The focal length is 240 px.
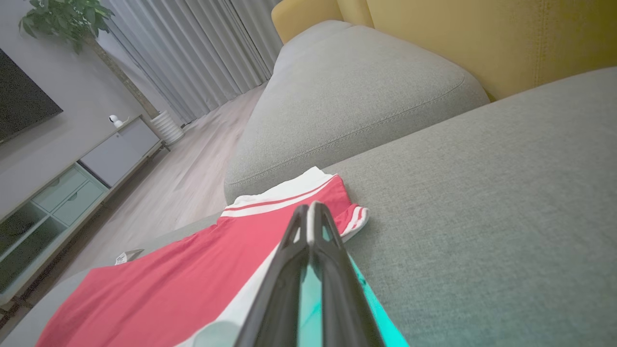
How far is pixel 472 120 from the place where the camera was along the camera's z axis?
253mm

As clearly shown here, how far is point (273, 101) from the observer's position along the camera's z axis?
0.696 meters

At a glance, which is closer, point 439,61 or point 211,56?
point 439,61

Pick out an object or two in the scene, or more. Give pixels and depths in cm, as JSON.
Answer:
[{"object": "garment", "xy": [193, 274], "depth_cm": 24.1}, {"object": "grey sofa cushion", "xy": [347, 96], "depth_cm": 48.0}]

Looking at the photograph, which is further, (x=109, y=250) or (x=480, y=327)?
(x=109, y=250)

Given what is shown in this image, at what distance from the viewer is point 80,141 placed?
2.105 meters

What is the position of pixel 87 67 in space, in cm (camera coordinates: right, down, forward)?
(-235.4, -133.5, 240.8)

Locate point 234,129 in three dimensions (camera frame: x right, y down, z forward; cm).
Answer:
(-68.0, -58.4, 217.7)

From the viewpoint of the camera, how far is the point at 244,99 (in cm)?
298.6

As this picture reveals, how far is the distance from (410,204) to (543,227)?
0.264 feet

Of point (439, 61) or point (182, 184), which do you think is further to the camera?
point (182, 184)

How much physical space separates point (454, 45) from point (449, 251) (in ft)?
1.743

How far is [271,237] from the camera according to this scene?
0.748 ft

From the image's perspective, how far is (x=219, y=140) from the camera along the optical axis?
6.985 ft

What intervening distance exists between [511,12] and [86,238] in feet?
8.727

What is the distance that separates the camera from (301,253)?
8.0 centimetres

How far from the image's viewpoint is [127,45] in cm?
300.1

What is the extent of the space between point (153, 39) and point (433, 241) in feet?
13.277
